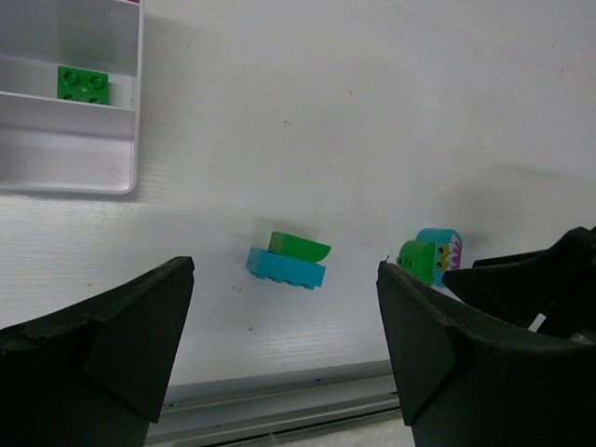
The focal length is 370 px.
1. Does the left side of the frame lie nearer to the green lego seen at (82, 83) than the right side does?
Yes.
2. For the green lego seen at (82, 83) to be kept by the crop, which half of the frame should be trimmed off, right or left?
Right.
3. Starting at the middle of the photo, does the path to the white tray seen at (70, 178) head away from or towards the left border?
Towards.
